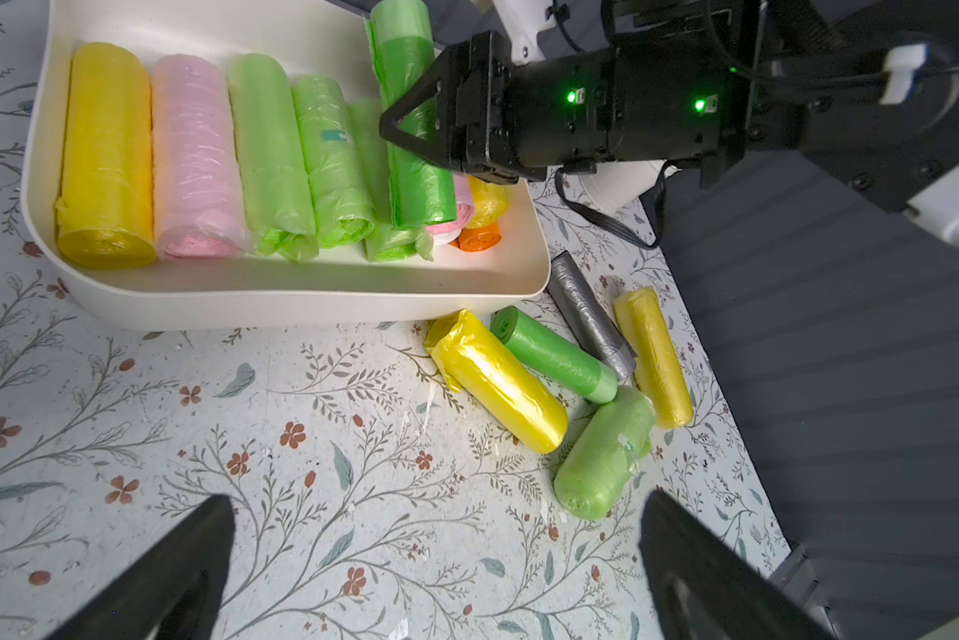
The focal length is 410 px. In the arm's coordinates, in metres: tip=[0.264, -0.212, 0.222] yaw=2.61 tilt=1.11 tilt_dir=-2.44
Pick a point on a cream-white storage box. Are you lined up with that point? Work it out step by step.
Cream-white storage box: pixel (260, 296)
Where the gripper would land if lowered vertically: (245, 532)
Error right in the image ≈ -0.030 m (as if seen from straight overhead; perspective puts the point's pixel right of the landing spot)
Error up in the image ≈ 0.104 m
Image right, in the arm's axes = (cos(yaw), sin(yaw)) = (cos(2.61), sin(2.61)) = (-0.862, 0.507)
Image up, in the arm's axes = (-sin(yaw), cos(yaw)) = (-0.507, -0.862)
Move = error right × image right + error up × image up = -0.030 × (-0.862, 0.507) + 0.104 × (-0.507, -0.862) = (-0.027, -0.105) m
New position = tip + move = (0.264, -0.212) + (-0.027, -0.105) = (0.237, -0.317) m
Length of the move = √((-0.027)² + (-0.105)²) = 0.108 m
Lined up (within 0.02 m)? 0.108 ≥ 0.02, so no
